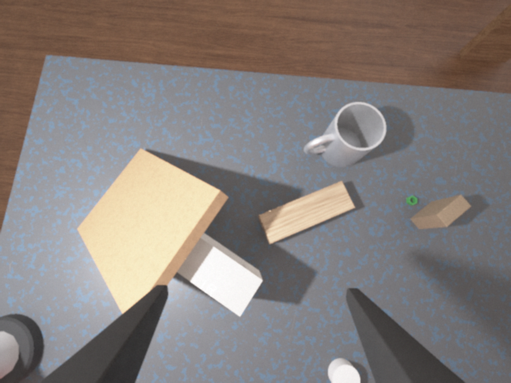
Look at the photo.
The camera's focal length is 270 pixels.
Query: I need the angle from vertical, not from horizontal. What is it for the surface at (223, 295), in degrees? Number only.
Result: 90
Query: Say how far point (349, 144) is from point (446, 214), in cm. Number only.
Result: 16.4
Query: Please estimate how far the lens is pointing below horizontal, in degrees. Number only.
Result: 79
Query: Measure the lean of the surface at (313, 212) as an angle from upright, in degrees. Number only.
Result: 90
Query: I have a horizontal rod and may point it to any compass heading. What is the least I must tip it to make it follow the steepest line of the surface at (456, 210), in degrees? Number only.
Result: 0
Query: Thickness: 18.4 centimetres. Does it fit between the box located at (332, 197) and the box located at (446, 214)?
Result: Nope.
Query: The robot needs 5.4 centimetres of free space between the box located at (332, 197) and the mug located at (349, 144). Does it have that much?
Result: Nope.
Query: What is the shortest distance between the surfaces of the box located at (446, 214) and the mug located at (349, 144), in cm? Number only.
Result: 11.8
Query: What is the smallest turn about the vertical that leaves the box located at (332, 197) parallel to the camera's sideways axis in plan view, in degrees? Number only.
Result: 23
